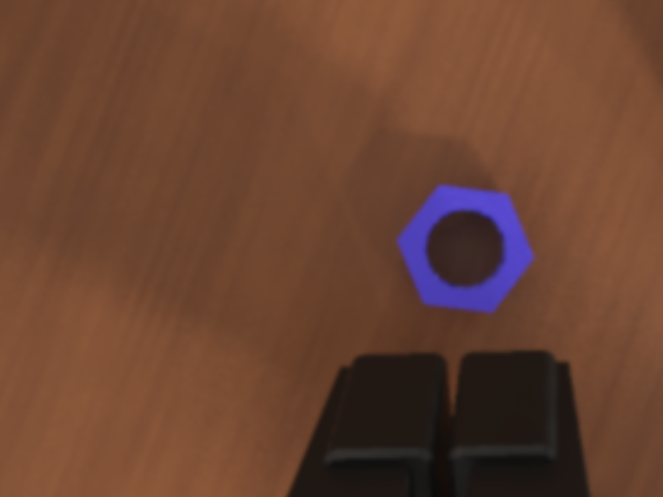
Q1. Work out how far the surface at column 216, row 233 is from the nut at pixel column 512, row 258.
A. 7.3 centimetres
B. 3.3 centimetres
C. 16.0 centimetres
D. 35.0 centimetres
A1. B.

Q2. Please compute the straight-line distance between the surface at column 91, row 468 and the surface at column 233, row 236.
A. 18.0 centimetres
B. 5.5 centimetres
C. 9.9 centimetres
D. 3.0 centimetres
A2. D.

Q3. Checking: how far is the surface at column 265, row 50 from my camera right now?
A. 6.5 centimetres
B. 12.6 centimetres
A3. B.

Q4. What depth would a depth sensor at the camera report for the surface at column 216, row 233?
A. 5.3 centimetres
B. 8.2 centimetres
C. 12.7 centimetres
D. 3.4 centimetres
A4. C.

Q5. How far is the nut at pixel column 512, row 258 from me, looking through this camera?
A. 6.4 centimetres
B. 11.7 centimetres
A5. B.

